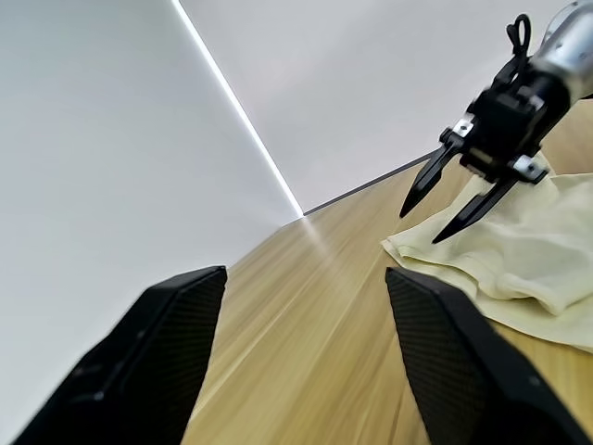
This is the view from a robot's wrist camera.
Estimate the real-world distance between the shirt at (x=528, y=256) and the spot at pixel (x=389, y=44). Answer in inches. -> roughly 24 inches
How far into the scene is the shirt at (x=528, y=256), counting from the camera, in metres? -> roughly 0.23 metres
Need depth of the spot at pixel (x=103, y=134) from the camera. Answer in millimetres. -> roughly 615 millimetres
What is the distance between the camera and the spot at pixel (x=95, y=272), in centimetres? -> roughly 56 centimetres
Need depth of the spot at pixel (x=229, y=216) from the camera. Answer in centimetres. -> roughly 81 centimetres
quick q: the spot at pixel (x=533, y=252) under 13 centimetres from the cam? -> no
